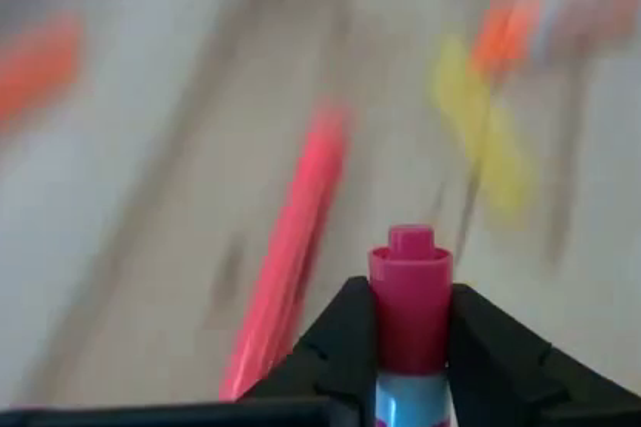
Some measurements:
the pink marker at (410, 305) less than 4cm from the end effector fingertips yes
